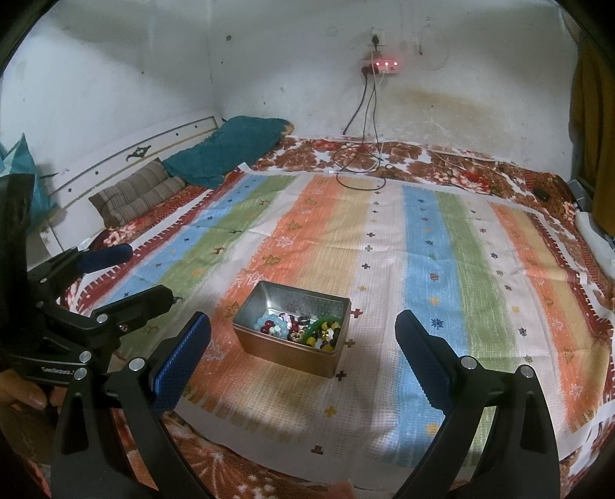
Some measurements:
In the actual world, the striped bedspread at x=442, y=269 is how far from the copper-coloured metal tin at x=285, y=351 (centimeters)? The distance is about 35.1 centimeters.
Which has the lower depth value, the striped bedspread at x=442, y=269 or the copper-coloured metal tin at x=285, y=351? The copper-coloured metal tin is nearer.
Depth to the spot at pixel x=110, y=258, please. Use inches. Somewhere near 6.3 inches.
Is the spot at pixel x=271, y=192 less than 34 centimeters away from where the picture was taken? No.
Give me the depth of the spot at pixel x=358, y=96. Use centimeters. Depth: 92.8 centimeters.
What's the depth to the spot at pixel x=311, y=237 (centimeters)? It's 54.8 centimeters away.
